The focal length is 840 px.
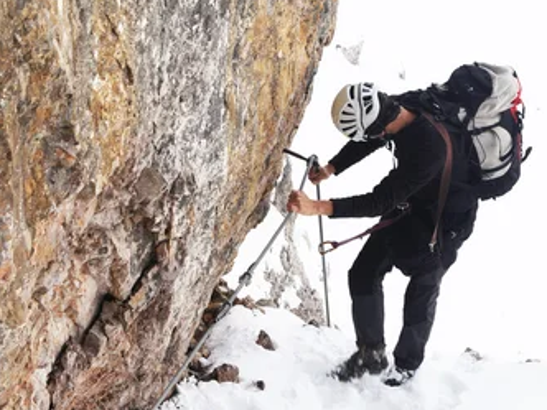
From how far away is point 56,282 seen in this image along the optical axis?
13.3 ft

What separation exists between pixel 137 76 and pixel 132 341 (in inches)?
72.8

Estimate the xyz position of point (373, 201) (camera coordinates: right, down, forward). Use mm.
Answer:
(679, -21, 5767)

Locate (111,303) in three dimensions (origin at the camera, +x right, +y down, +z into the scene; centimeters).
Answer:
(-92, 56, 468)

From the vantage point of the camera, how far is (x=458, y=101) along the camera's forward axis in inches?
232

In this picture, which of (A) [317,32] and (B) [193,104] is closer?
(B) [193,104]

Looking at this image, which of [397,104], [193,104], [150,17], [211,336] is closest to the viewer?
[150,17]

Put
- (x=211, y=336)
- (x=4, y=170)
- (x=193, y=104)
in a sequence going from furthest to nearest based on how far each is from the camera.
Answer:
(x=211, y=336) > (x=193, y=104) > (x=4, y=170)

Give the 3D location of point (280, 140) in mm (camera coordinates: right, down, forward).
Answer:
(53, -475, 6254)

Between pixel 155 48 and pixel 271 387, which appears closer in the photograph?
pixel 155 48

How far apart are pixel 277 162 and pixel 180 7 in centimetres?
245

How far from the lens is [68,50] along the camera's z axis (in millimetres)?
3342

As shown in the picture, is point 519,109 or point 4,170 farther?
point 519,109

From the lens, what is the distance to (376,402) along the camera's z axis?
6608 mm

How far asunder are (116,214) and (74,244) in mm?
309

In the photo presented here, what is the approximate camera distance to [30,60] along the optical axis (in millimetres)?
3135

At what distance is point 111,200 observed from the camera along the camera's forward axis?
4.17 meters

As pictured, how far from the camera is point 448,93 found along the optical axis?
19.5 feet

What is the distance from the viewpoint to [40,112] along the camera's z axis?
333 centimetres

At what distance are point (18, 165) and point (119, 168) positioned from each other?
2.51 feet

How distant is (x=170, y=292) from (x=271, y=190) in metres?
1.62

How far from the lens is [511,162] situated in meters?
6.05

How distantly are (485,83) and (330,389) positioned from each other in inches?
104
